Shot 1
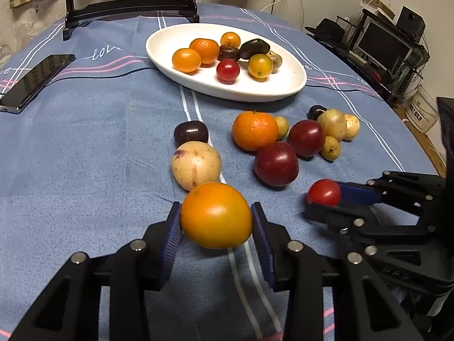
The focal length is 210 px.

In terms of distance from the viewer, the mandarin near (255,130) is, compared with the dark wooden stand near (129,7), closer.
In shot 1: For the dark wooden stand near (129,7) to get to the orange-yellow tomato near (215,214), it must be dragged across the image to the right.
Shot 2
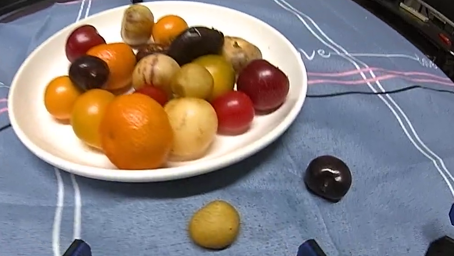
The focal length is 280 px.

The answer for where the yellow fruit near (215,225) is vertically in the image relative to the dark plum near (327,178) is down.
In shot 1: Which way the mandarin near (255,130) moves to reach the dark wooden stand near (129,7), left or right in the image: left.
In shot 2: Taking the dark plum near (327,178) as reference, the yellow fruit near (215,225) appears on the left side in the photo.
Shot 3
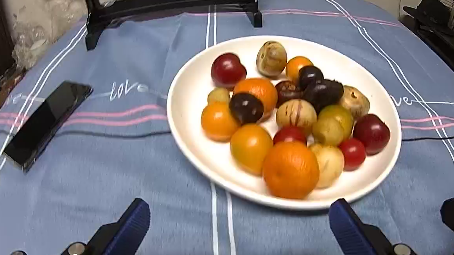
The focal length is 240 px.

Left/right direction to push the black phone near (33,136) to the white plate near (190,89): right.
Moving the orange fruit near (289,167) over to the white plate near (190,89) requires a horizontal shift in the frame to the left.
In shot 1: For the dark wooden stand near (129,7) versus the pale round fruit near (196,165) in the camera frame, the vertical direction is up.
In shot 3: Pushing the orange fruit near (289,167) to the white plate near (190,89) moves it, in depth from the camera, farther
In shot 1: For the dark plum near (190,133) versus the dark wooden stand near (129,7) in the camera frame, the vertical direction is down.
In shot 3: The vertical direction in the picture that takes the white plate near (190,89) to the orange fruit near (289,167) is down.
